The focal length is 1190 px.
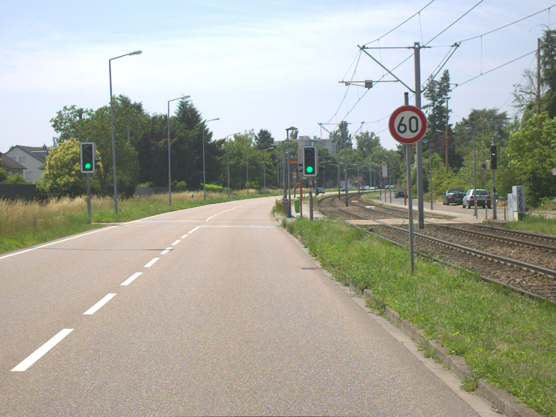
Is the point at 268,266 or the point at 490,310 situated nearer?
the point at 490,310

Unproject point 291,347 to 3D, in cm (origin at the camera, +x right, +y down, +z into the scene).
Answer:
(12, 128, 1109)

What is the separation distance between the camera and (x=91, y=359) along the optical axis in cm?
1029

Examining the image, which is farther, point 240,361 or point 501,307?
point 501,307

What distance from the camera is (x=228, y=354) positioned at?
1072 cm

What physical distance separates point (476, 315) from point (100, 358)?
3730 mm

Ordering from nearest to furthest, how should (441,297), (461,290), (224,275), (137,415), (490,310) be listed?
(137,415) → (490,310) → (441,297) → (461,290) → (224,275)

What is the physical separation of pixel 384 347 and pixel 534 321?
2.19m

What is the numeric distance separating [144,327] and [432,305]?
3.13m

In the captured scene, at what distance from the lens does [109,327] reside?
12.6 m

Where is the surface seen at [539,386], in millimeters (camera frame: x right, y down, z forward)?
(1773, 1199, 8095)

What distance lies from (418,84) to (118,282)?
100 ft

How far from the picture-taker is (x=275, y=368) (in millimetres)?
9840

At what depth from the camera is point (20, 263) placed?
77.3 feet

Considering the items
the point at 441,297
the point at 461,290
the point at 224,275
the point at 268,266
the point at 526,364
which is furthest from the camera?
the point at 268,266

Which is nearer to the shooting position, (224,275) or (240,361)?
(240,361)

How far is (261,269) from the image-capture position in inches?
861

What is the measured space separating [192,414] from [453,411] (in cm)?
174

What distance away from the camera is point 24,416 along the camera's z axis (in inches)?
305

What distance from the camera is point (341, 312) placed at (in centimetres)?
1435

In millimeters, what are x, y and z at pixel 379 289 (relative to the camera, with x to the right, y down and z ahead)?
(1375, 1089, 16149)

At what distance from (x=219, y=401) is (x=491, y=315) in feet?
15.3

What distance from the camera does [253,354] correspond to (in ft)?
34.8
